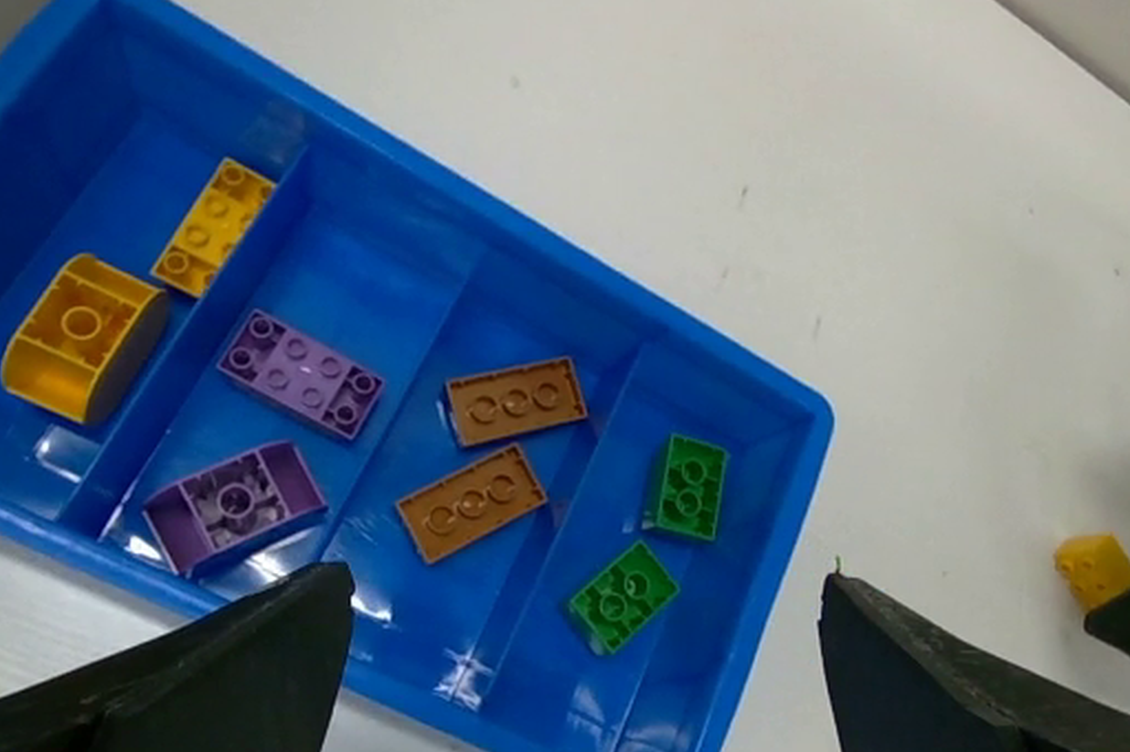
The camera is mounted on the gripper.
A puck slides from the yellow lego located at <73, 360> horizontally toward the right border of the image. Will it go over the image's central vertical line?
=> yes
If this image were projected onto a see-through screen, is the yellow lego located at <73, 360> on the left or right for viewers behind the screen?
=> right
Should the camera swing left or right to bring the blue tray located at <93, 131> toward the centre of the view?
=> left
